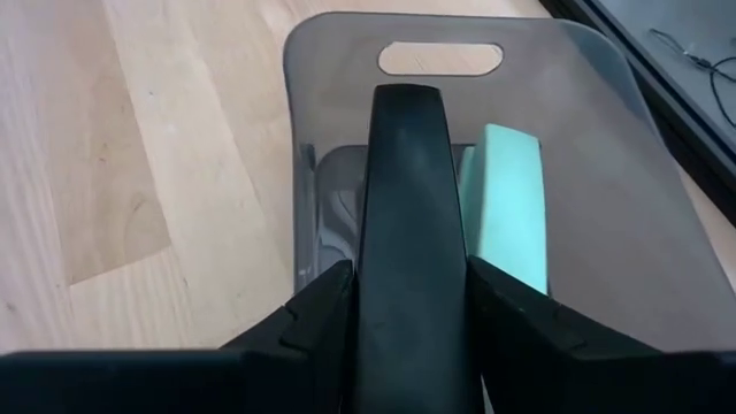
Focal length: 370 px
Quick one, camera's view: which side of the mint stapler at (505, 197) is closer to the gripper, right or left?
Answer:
Left.
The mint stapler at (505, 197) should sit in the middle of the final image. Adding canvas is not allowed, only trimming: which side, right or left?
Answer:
Left.
